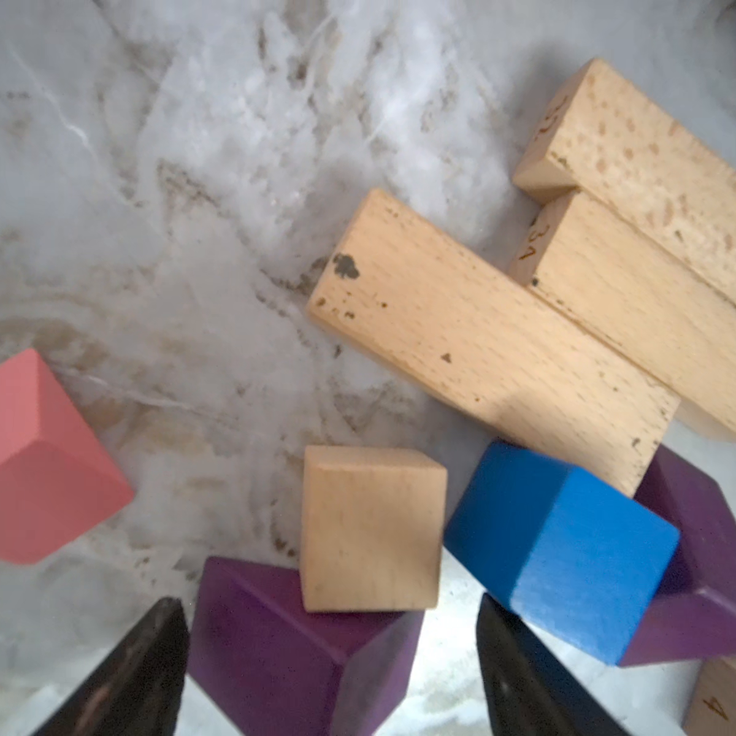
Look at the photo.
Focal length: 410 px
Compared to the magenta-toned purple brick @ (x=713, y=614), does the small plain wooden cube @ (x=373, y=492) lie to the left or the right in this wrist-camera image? left
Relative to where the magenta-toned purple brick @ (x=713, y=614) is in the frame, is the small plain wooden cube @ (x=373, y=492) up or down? up
